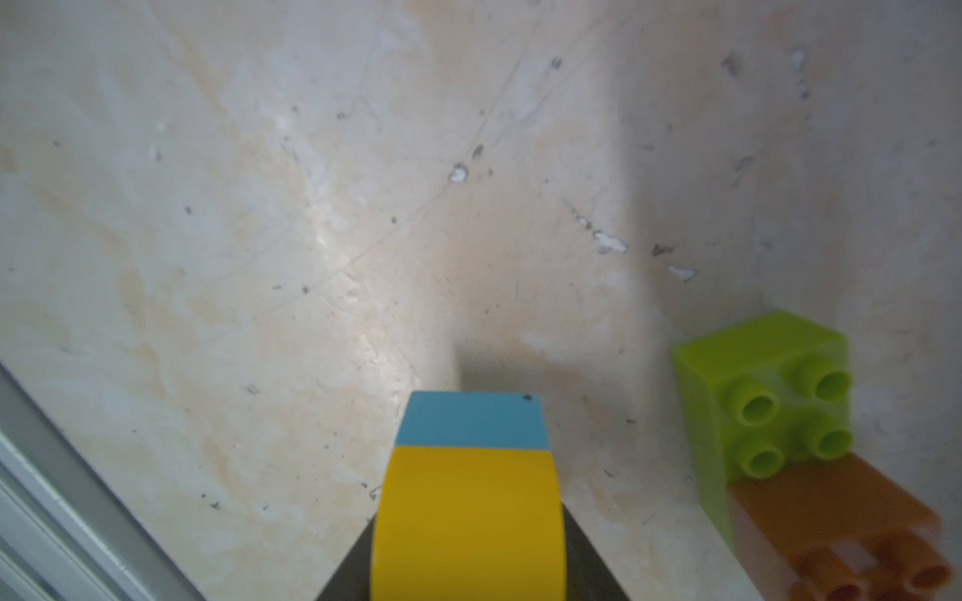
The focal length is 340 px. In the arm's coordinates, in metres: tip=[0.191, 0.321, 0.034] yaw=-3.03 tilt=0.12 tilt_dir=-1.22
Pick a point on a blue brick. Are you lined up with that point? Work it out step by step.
Blue brick: at (472, 422)
Where the gripper would land: (478, 450)
Error right in the picture: about -0.001 m
Error up in the picture: about 0.030 m
Picture right, in the arm's axes = (cos(yaw), sin(yaw)) = (cos(-3.03), sin(-3.03)) = (-0.994, -0.111)
Picture up, in the arm's axes = (-sin(yaw), cos(yaw)) = (0.111, -0.994)
Move = error right * picture right + error up * picture up = -0.001 * (-0.994, -0.111) + 0.030 * (0.111, -0.994) = (0.004, -0.030) m
New position = tip + move = (0.191, 0.321) + (0.004, -0.030) = (0.195, 0.291) m
Length of the move = sqrt(0.004^2 + (-0.030)^2) = 0.030 m
Lined up (within 0.02 m)? 0.030 >= 0.02, so no
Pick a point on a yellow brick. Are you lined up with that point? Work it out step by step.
Yellow brick: at (468, 526)
Where the gripper would land: (478, 450)
Error right in the picture: about -0.001 m
Error up in the picture: about 0.022 m (measured in the arm's xy plane; from this camera angle, the point appears below the landing spot)
Picture right, in the arm's axes = (cos(yaw), sin(yaw)) = (cos(-3.03), sin(-3.03)) = (-0.994, -0.111)
Picture up, in the arm's axes = (-sin(yaw), cos(yaw)) = (0.111, -0.994)
Move = error right * picture right + error up * picture up = -0.001 * (-0.994, -0.111) + 0.022 * (0.111, -0.994) = (0.003, -0.022) m
New position = tip + move = (0.191, 0.321) + (0.003, -0.022) = (0.194, 0.299) m
Length of the move = sqrt(0.003^2 + (-0.022)^2) = 0.022 m
Lined up (within 0.02 m)? 0.022 >= 0.02, so no
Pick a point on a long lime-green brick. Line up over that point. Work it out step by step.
Long lime-green brick: at (749, 353)
Where the gripper would land: (478, 450)
Error right in the picture: about 0.069 m
Error up in the picture: about 0.043 m
Picture right, in the arm's axes = (cos(yaw), sin(yaw)) = (cos(-3.03), sin(-3.03)) = (-0.994, -0.111)
Picture up, in the arm's axes = (-sin(yaw), cos(yaw)) = (0.111, -0.994)
Move = error right * picture right + error up * picture up = 0.069 * (-0.994, -0.111) + 0.043 * (0.111, -0.994) = (-0.064, -0.050) m
New position = tip + move = (0.191, 0.321) + (-0.064, -0.050) = (0.127, 0.271) m
Length of the move = sqrt((-0.064)^2 + (-0.050)^2) = 0.081 m
Lined up before moving (within 0.02 m)? 0.081 >= 0.02, so no
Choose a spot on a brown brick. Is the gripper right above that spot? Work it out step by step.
Brown brick: at (833, 500)
Where the gripper would land: (478, 450)
Error right in the picture: about 0.087 m
Error up in the picture: about 0.013 m (measured in the arm's xy plane; from this camera angle, the point appears below the landing spot)
Picture right, in the arm's axes = (cos(yaw), sin(yaw)) = (cos(-3.03), sin(-3.03)) = (-0.994, -0.111)
Picture up, in the arm's axes = (-sin(yaw), cos(yaw)) = (0.111, -0.994)
Move = error right * picture right + error up * picture up = 0.087 * (-0.994, -0.111) + 0.013 * (0.111, -0.994) = (-0.085, -0.023) m
New position = tip + move = (0.191, 0.321) + (-0.085, -0.023) = (0.106, 0.298) m
Length of the move = sqrt((-0.085)^2 + (-0.023)^2) = 0.088 m
Lined up (within 0.02 m)? 0.088 >= 0.02, so no
